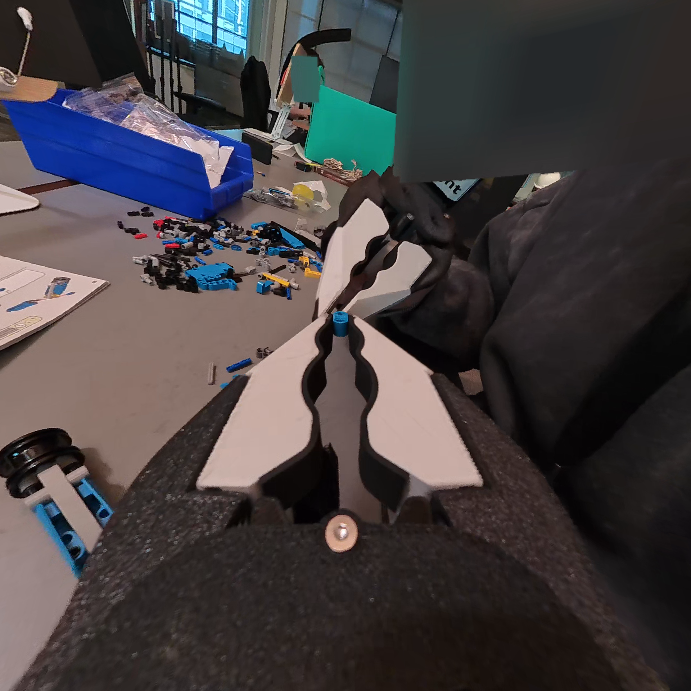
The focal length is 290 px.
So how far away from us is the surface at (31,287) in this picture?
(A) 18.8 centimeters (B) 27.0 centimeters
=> B
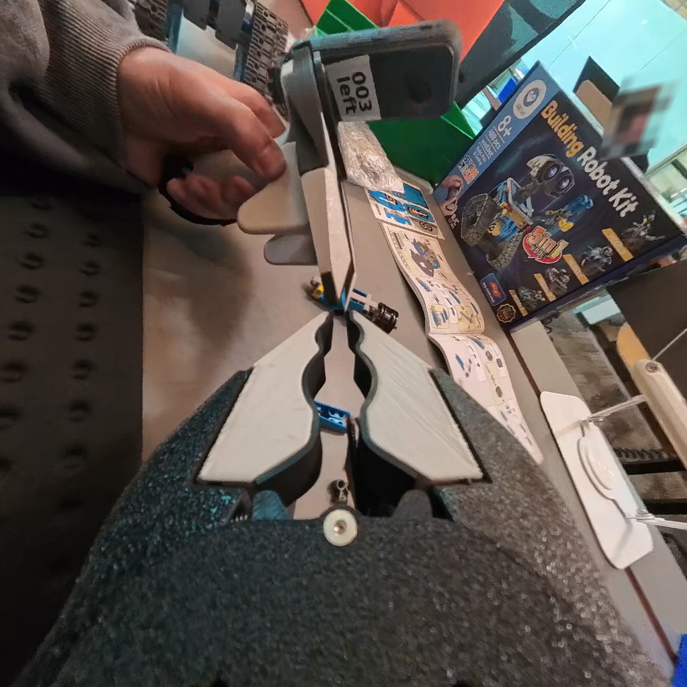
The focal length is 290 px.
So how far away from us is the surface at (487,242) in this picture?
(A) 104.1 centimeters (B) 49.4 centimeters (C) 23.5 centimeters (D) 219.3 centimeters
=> B
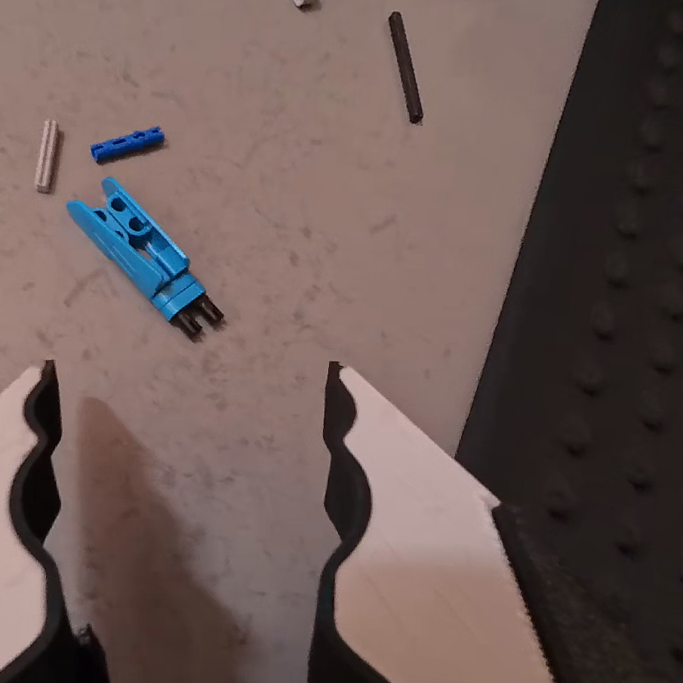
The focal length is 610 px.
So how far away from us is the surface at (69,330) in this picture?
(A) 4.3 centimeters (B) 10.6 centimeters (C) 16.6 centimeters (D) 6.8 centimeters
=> C
